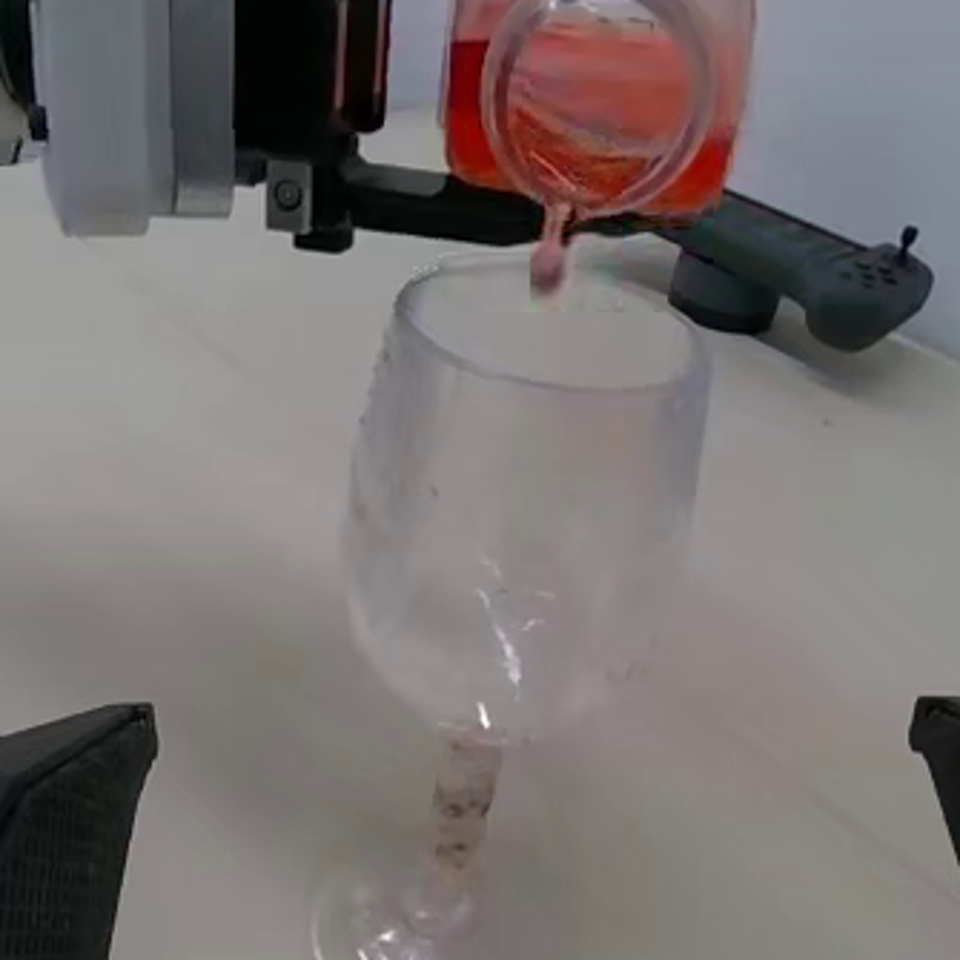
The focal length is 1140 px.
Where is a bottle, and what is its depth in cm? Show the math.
Location: (600, 67)
Edges: (449, 82), (743, 104)
Size in pixels = √((743 − 449)² + (104 − 82)²) = 295 px
Physical size ≈ 5.2 cm
Distance from the camera = focal length × physical size / size in pixels = 1140 × 5.2 / 295 = 20.1 cm
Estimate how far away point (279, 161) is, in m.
0.21
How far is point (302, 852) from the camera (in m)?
0.31
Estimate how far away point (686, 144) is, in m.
0.20
